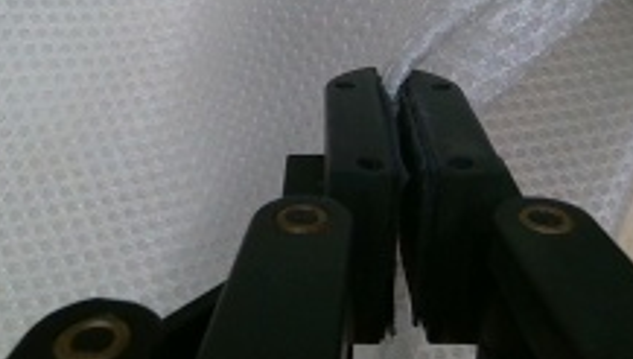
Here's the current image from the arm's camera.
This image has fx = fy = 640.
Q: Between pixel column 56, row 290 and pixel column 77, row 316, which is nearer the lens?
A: Of the two, pixel column 77, row 316 and pixel column 56, row 290, the one nearest the camera is pixel column 77, row 316.
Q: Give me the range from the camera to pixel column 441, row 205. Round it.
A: From the look of it, pixel column 441, row 205 is 8 cm from the camera.
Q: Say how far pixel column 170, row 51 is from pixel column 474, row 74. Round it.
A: Going straight from pixel column 170, row 51 to pixel column 474, row 74 covers 9 cm.
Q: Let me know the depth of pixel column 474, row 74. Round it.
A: Pixel column 474, row 74 appears at a camera distance of 12 cm.
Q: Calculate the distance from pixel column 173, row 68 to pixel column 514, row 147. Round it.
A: The direct distance between pixel column 173, row 68 and pixel column 514, row 147 works out to 9 cm.
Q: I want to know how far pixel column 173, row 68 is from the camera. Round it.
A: The distance from the camera to pixel column 173, row 68 is 17 cm.
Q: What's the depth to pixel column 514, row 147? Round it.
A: Along the camera's viewing axis, pixel column 514, row 147 is 16 cm out.
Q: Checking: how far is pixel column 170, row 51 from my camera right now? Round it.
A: From the look of it, pixel column 170, row 51 is 17 cm from the camera.
